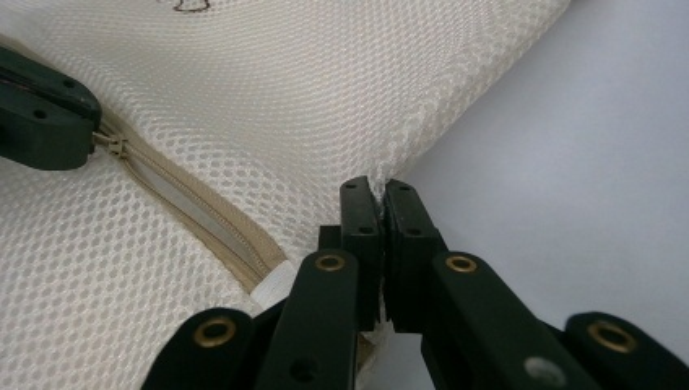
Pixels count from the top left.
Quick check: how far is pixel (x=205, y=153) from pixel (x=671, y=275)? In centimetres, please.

Around 15.4 cm, point to point.

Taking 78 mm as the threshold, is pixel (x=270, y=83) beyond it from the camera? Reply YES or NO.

YES.

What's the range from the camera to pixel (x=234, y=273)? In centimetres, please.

It's roughly 9.7 cm from the lens.

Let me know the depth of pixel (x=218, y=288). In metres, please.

Roughly 0.095 m from the viewpoint.

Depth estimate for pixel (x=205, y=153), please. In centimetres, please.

Somewhere near 11.1 cm.

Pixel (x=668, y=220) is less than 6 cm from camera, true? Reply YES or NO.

NO.

